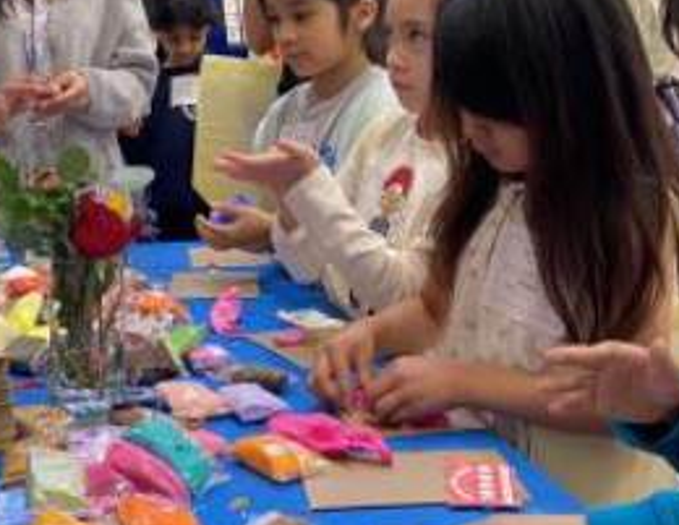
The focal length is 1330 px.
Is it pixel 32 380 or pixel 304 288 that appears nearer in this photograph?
pixel 32 380

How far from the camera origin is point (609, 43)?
170 centimetres

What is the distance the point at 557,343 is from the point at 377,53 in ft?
3.58

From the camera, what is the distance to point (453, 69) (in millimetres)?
1703

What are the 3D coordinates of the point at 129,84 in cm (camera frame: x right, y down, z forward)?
(-46, -39, 286)

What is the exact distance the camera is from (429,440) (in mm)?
1569

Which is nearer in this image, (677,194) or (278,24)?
(677,194)

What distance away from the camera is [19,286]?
2.10 m

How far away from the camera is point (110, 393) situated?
1.69 metres

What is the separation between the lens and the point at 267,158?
1.96 metres

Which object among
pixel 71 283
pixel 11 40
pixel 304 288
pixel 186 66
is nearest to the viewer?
pixel 71 283

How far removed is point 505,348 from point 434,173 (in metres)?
0.49

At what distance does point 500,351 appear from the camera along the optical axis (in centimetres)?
176

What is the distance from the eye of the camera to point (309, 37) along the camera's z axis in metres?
2.50

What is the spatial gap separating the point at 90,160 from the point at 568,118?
0.61 m

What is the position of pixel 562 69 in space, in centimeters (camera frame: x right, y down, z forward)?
(28, -24, 168)

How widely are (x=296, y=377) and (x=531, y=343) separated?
0.32 metres

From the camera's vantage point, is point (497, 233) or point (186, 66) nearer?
point (497, 233)

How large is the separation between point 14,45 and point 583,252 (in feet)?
5.22

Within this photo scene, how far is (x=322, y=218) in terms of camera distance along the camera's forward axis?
6.51 feet

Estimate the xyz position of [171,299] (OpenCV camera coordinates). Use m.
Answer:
(-0.27, 0.06, 2.16)

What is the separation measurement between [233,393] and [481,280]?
0.38 meters

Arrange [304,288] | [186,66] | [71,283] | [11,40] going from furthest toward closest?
[186,66] → [11,40] → [304,288] → [71,283]
